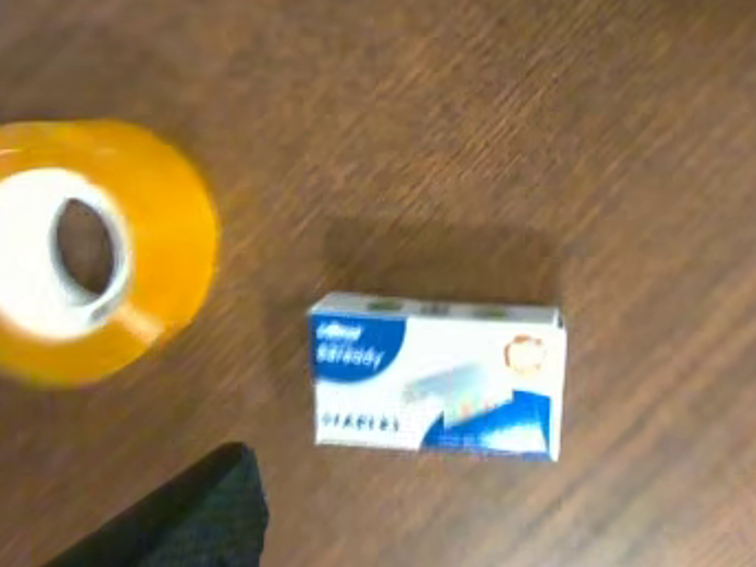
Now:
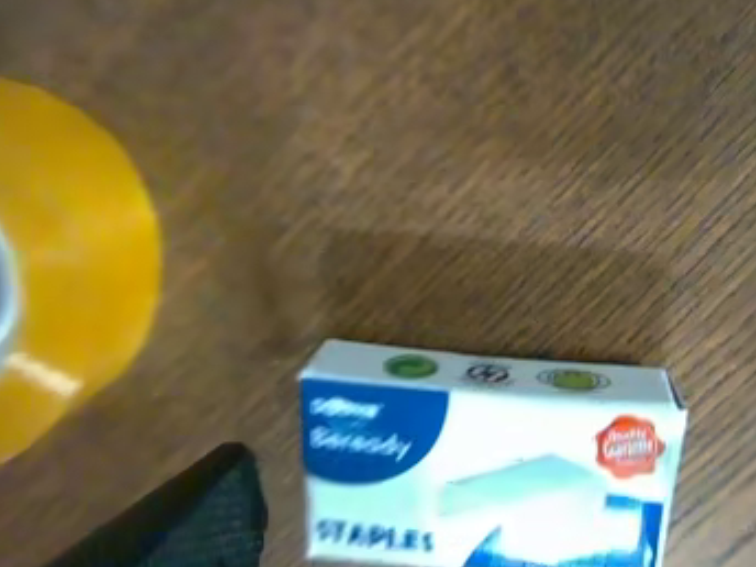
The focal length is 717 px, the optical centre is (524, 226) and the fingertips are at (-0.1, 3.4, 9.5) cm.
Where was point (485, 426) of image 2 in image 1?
[431, 342]
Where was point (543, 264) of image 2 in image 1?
[474, 238]
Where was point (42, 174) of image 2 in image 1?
[147, 183]
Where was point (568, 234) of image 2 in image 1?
[490, 217]
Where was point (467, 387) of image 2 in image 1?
[419, 317]
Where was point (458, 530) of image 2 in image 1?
[415, 416]
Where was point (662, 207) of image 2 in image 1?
[553, 198]
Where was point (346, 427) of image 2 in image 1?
[339, 345]
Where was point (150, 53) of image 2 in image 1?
[211, 102]
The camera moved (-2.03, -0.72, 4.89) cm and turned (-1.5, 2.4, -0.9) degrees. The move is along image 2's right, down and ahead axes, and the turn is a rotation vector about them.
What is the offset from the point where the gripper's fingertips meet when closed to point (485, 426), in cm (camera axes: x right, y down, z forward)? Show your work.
Match in image 1: (431, 342)
Lens distortion: small
Corrected for the turn = (431, 342) rotated by (1.5, -2.4, 0.9) degrees = (399, 322)
Disparity in y = 322 - 426 = -104 px
Pixels from centre = 322 - 226 = 96 px
Depth = (focal length · move down - pixels from centre · move ahead) / disparity = (717 · (-0.72) - 96 · 4.89) / (-104) = (-516.24 - 469.44) / (-104) = -985.68 / (-104) = 9.5 cm
Right of the camera = (x - centre x) · depth / focal length = (485 - 524) · 9.5 / 717 = -0.5 cm
Down from the camera = (y - centre y) · depth / focal length = (426 - 226) · 9.5 / 717 = 2.6 cm
Offset = (right, down, depth) - fingertips = (-0.5, 2.6, 9.5) - (-0.1, 3.4, 9.5) = (-0.4, -0.8, 0.0) cm
Between the fingers? yes
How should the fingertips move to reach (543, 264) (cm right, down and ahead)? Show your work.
Match in image 1: (474, 238)
Lens distortion: small
Corrected for the turn = (474, 238) rotated by (1.5, -2.4, 0.9) degrees = (444, 218)
Disparity in x = 444 - 543 = -99 px
Pixels from centre = 444 - 524 = -80 px
Depth = (focal length · move right - pixels from centre · move ahead) / disparity = (717 · (-2.03) - (-80) · 4.89) / (-99) = (-1455.51 - (-391.2)) / (-99) = -1064.31 / (-99) = 10.8 cm
Right of the camera = (x - centre x) · depth / focal length = (543 - 524) · 10.8 / 717 = 0.3 cm
Down from the camera = (y - centre y) · depth / focal length = (264 - 226) · 10.8 / 717 = 0.6 cm
Offset = (right, down, depth) - fingertips = (0.3, 0.6, 10.8) - (-0.1, 3.4, 9.5) = (0.4, -2.8, 1.3) cm
Between the fingers? no
